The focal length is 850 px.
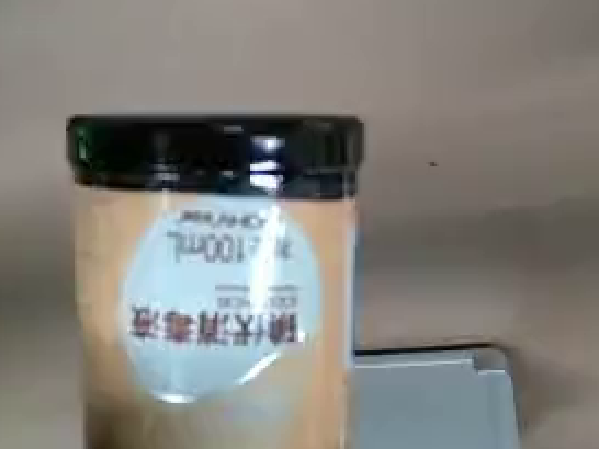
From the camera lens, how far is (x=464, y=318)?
1.738ft

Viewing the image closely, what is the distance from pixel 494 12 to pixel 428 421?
0.249 meters

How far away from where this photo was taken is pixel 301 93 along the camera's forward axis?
0.414 meters

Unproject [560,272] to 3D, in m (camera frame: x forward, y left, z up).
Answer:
(0.496, -0.151, -0.029)

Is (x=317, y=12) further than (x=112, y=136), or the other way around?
(x=317, y=12)

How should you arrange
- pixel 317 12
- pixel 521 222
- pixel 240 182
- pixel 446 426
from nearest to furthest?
pixel 240 182 < pixel 317 12 < pixel 521 222 < pixel 446 426

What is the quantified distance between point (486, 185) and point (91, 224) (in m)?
0.357

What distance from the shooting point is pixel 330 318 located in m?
0.121

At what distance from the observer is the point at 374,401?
526 mm

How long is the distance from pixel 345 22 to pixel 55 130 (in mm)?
158

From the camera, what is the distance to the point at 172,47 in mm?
399

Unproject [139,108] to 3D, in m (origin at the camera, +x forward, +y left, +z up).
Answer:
(0.425, 0.079, 0.057)

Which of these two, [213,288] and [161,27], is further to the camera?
[161,27]

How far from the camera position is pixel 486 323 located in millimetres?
532

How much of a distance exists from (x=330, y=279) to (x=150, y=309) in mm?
25

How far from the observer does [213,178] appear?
0.364ft

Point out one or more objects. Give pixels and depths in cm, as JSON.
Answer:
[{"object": "iodophor", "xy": [211, 349], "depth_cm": 11.3}]

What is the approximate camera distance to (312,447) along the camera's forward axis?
120 mm
